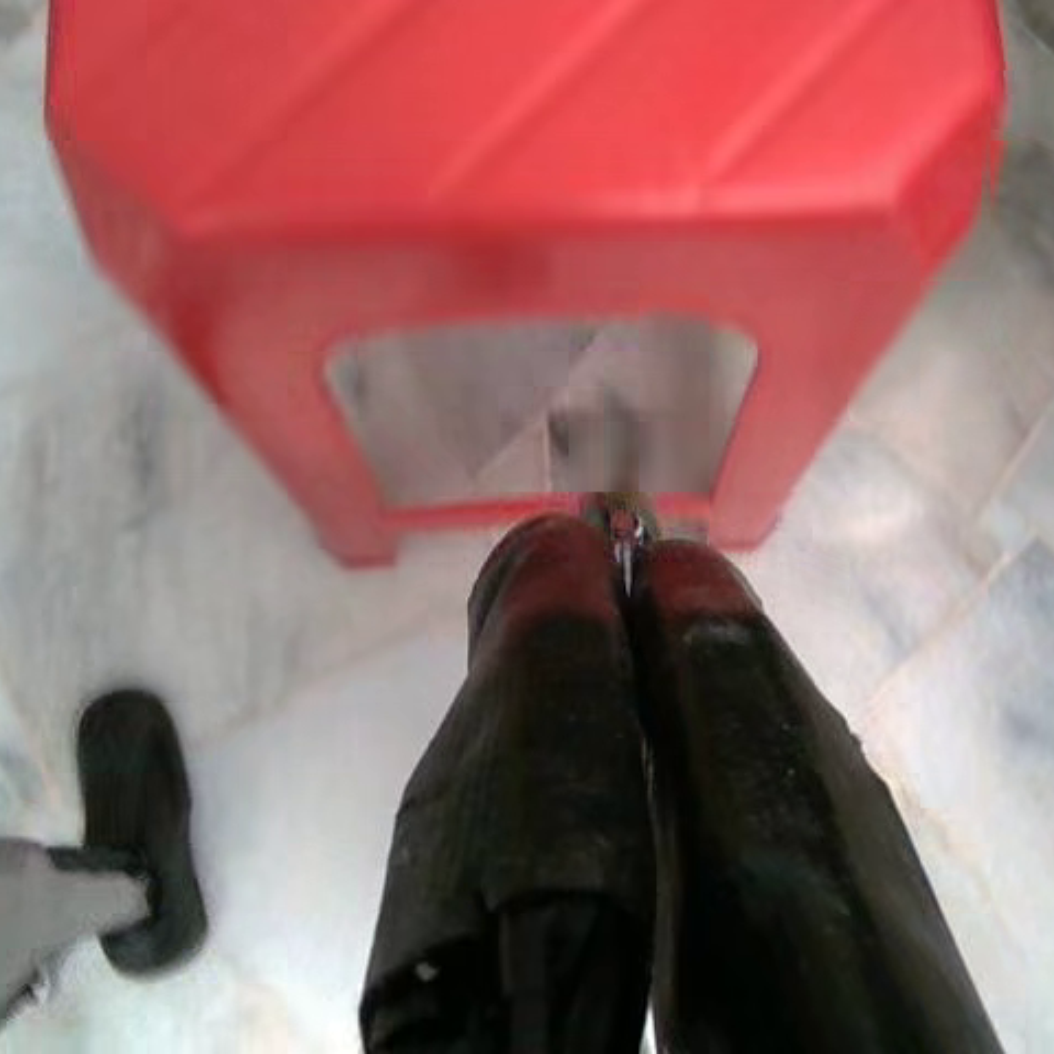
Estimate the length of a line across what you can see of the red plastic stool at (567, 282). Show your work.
Actual size ≈ 23.5 cm
Edges: (119, 282), (925, 282)
Size in pixels = 925 - 119 = 806 px
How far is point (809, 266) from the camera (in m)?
0.243
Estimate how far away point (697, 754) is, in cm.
6.1
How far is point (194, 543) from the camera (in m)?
0.657
